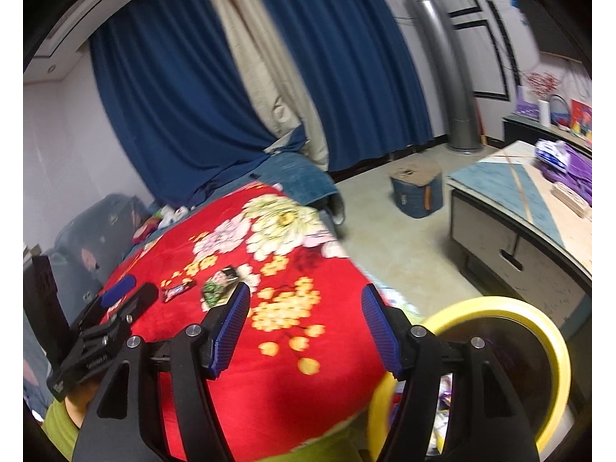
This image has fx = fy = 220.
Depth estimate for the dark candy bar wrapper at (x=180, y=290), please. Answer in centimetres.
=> 35.6 centimeters
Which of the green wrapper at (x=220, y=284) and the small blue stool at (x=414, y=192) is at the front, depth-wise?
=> the green wrapper
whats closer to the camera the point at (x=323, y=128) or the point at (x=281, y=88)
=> the point at (x=281, y=88)
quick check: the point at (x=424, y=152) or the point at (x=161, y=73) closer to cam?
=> the point at (x=161, y=73)
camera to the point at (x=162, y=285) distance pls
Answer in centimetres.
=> 39.1 centimeters
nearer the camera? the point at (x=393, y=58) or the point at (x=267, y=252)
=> the point at (x=267, y=252)
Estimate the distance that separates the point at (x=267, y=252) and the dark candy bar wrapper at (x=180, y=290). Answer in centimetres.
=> 19.3 centimeters
